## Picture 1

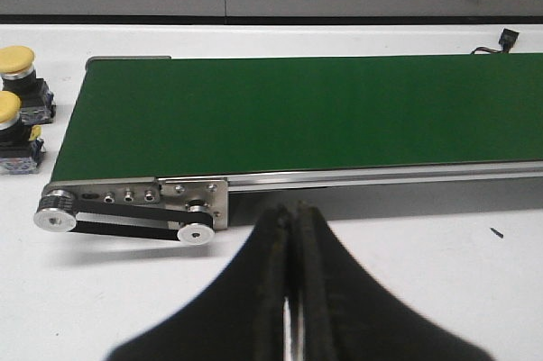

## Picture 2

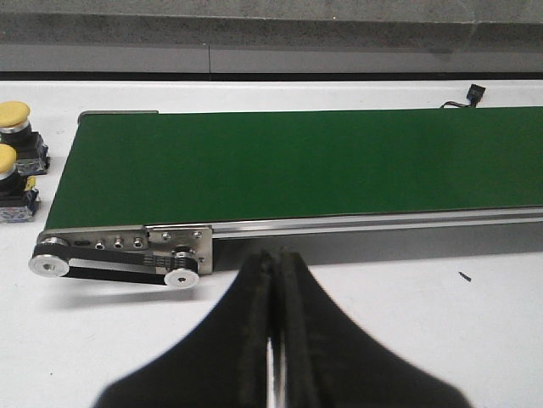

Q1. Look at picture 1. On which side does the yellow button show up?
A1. Left.

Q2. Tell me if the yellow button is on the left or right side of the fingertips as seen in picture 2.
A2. Left.

